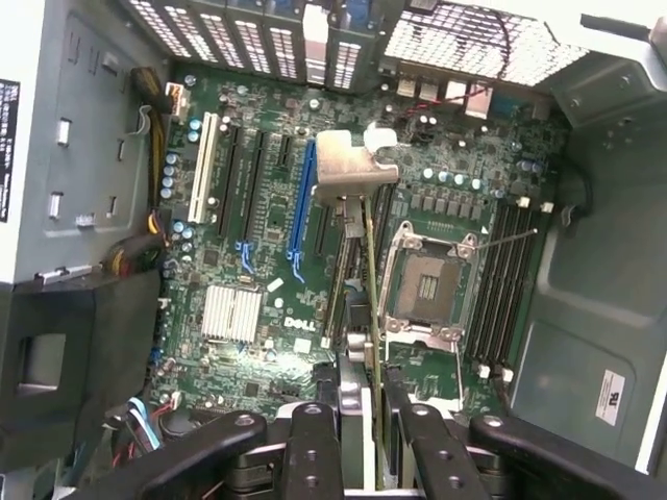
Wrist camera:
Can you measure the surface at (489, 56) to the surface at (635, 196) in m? About 0.129 metres, straight-line.
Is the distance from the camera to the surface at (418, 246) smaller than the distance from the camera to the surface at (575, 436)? No.
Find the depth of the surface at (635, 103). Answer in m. Close to 0.231 metres.
